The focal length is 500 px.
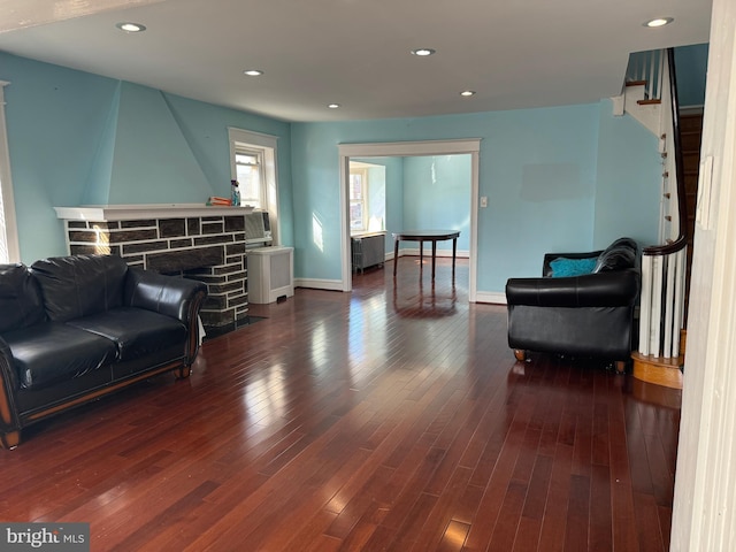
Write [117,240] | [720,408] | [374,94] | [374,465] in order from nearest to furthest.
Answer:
[720,408] < [374,465] < [117,240] < [374,94]

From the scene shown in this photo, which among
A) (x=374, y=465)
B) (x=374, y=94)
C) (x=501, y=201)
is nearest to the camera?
(x=374, y=465)

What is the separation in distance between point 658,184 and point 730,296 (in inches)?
207

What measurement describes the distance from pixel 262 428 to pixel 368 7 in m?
2.44

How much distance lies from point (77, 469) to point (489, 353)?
3053 millimetres

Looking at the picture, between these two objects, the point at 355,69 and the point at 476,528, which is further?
the point at 355,69

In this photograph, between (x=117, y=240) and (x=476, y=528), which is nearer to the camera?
(x=476, y=528)

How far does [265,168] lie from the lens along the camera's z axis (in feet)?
22.3

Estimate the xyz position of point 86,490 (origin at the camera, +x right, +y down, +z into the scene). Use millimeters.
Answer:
(-1282, 978, 2277)

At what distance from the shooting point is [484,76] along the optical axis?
430cm

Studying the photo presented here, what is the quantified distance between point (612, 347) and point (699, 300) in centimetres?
315

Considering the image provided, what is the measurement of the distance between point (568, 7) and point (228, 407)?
3099mm

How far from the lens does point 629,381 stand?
140 inches

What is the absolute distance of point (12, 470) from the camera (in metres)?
2.45

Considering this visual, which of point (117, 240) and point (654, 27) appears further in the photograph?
point (117, 240)

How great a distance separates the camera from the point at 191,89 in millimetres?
4727

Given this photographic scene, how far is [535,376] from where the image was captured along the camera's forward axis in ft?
12.1

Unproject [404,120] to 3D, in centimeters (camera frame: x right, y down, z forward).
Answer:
(47, -201, 645)

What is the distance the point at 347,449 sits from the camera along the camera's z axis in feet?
8.63

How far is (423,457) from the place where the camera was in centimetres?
254

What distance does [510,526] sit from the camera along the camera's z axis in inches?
78.9

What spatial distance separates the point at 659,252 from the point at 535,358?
125 cm

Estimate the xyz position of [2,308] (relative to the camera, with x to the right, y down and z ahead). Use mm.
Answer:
(-2267, 203, 3102)
